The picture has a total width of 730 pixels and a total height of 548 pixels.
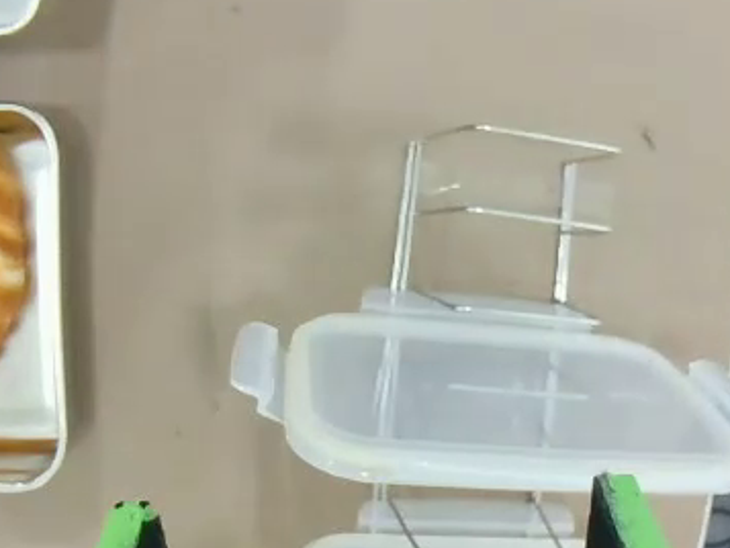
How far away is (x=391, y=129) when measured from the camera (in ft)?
1.27

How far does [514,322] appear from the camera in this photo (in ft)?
1.23

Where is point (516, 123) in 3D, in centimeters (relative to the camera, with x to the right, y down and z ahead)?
(8.1, -8.2, 39.3)

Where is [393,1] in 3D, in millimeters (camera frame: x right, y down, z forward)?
(14, -146, 383)

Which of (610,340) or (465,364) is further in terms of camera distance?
(610,340)

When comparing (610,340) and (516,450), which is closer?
(516,450)

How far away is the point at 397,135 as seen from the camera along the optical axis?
0.39 metres

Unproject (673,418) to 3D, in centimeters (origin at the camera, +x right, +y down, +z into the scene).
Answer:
(12.8, 5.8, 28.8)

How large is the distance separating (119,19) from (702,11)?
33.2 cm

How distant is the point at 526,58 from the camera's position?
0.39 m

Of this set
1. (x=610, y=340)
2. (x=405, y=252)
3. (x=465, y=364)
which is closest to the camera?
(x=465, y=364)

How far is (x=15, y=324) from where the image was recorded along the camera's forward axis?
14.80 inches

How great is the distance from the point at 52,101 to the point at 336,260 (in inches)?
6.95

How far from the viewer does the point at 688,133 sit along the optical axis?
0.40 meters

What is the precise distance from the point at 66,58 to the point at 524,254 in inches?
10.59

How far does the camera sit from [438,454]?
0.24 metres

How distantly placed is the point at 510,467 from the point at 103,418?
0.792 ft

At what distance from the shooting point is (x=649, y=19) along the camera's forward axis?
0.40 meters

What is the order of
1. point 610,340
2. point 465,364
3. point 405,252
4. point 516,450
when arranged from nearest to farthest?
point 516,450 → point 465,364 → point 610,340 → point 405,252

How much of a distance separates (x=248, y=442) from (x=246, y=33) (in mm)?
217

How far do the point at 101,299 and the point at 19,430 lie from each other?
8.8cm

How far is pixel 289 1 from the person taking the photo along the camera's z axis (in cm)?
37.8
